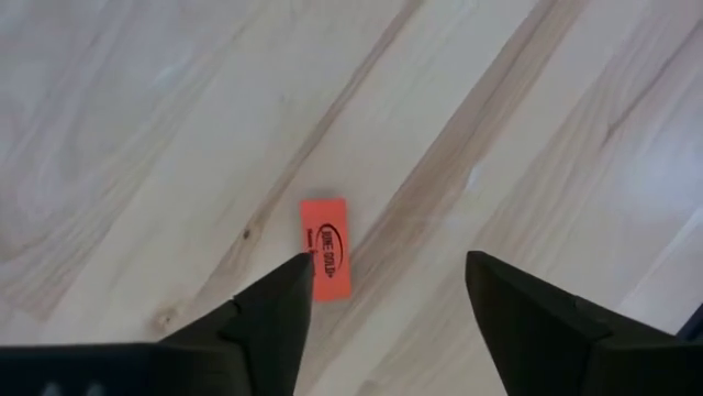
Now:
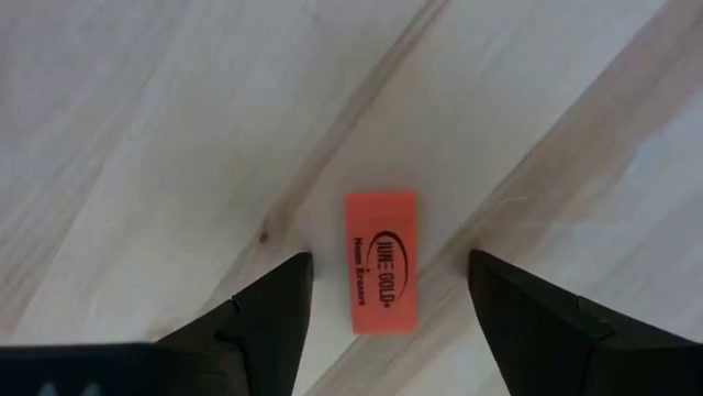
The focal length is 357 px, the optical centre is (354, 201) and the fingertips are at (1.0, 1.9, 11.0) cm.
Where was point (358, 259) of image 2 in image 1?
[310, 243]
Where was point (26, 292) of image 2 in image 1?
[63, 286]
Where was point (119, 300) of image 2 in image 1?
[135, 287]
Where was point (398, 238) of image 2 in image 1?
[335, 229]
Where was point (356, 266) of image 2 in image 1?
[309, 249]
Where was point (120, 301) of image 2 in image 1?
[135, 288]
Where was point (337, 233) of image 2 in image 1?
[296, 227]
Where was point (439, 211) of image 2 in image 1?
[361, 210]
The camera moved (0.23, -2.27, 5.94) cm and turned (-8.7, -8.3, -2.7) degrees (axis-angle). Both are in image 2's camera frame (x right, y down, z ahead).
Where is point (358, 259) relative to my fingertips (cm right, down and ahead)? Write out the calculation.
In image 1: (310, 243)
Lens distortion: small
Corrected for the turn = (310, 243) rotated by (8.7, 8.3, 2.7) degrees = (361, 188)
Disparity in y = 188 - 259 = -71 px
Pixels from centre = 188 - 201 = -13 px
Depth = (focal length * move down - pixels from centre * move ahead) / disparity = (357 * (-2.27) - (-13) * 5.94) / (-71) = (-810.39 - (-77.22)) / (-71) = -733.17 / (-71) = 10.3 cm
Right of the camera = (x - centre x) * depth / focal length = (358 - 354) * 10.3 / 357 = 0.1 cm
Down from the camera = (y - centre y) * depth / focal length = (259 - 201) * 10.3 / 357 = 1.7 cm
Offset = (right, down, depth) - fingertips = (0.1, 1.7, 10.3) - (1.0, 1.9, 11.0) = (-0.9, -0.2, -0.7) cm
Between the fingers? yes
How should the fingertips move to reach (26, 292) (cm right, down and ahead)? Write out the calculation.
In image 1: (63, 286)
Lens distortion: small
Corrected for the turn = (63, 286) rotated by (8.7, 8.3, 2.7) degrees = (143, 214)
Disparity in x = 143 - 26 = 117 px
Pixels from centre = 143 - 354 = -211 px
Depth = (focal length * move right - pixels from centre * move ahead) / disparity = (357 * 0.23 - (-211) * 5.94) / 117 = (82.11 - (-1253.34)) / 117 = 1335.45 / 117 = 11.4 cm
Right of the camera = (x - centre x) * depth / focal length = (26 - 354) * 11.4 / 357 = -10.5 cm
Down from the camera = (y - centre y) * depth / focal length = (292 - 201) * 11.4 / 357 = 2.9 cm
Offset = (right, down, depth) - fingertips = (-10.5, 2.9, 11.4) - (1.0, 1.9, 11.0) = (-11.5, 1.0, 0.4) cm
Between the fingers? no
